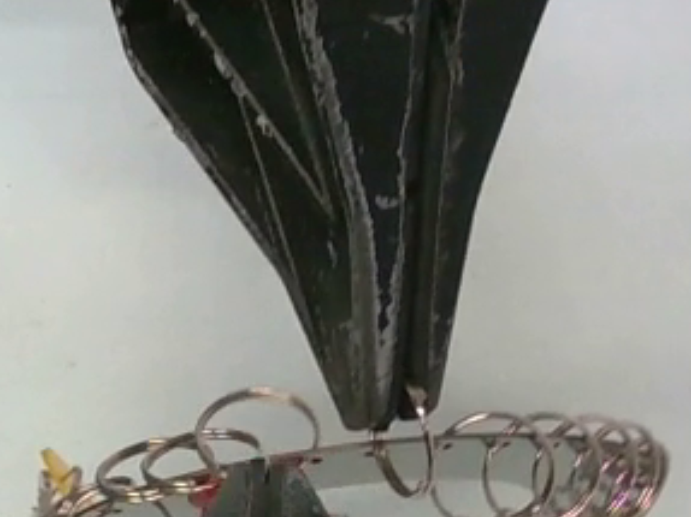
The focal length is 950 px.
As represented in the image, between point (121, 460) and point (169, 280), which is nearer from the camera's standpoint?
point (121, 460)

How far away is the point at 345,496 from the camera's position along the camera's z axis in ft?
1.215

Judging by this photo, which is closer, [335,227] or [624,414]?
[335,227]

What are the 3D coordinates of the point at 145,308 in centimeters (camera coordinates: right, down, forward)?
(-8.3, 2.1, 38.9)

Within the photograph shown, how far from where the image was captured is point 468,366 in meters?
0.406

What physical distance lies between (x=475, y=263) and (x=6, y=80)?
0.746 feet

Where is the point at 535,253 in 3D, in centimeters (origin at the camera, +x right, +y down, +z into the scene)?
(8.6, -0.1, 44.0)

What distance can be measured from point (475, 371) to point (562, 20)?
204 millimetres

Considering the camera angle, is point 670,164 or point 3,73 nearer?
point 3,73

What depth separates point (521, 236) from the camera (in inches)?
17.42

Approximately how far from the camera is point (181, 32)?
165 millimetres

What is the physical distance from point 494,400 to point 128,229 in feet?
0.566

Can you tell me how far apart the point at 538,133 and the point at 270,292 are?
160mm

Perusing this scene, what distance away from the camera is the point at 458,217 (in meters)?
0.145

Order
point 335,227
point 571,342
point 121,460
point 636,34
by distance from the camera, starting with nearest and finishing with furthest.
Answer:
point 335,227 → point 121,460 → point 571,342 → point 636,34

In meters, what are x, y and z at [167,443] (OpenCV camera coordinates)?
(-0.069, 0.071, 0.355)

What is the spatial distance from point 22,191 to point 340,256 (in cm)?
29.2

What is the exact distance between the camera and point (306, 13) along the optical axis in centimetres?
12.2

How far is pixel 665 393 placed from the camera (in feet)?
1.377

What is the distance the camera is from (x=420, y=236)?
14.6 centimetres

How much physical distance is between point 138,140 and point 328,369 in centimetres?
28.9

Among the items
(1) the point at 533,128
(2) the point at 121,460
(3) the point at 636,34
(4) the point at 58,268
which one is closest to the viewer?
(2) the point at 121,460

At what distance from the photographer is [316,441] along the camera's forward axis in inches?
14.76
